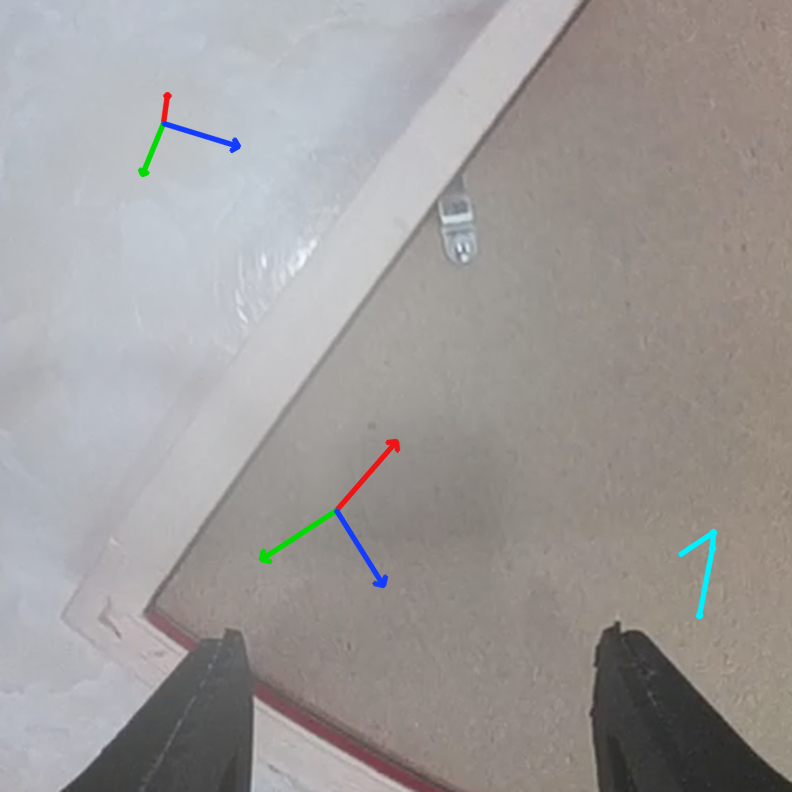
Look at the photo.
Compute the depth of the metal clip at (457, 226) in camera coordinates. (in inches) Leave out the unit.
7.0
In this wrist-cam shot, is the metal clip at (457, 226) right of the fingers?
Yes
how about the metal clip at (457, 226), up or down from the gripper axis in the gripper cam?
up
